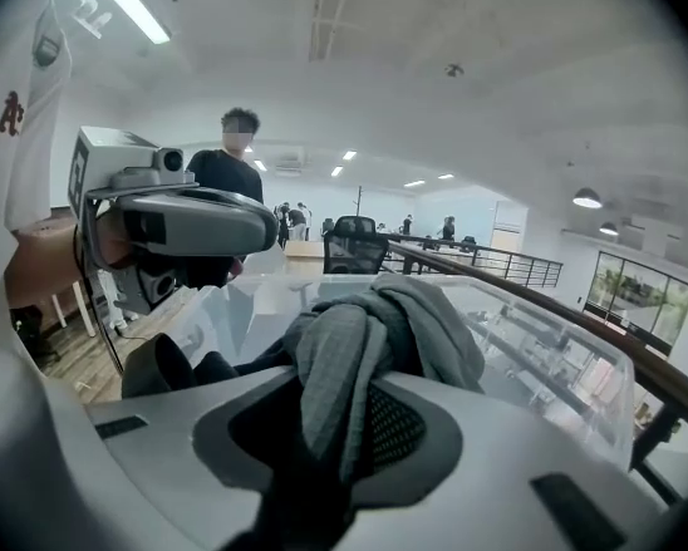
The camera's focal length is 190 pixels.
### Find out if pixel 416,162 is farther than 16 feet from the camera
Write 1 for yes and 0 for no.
0

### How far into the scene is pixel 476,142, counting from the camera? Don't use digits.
Eight feet.

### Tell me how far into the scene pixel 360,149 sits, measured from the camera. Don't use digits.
Eight feet.

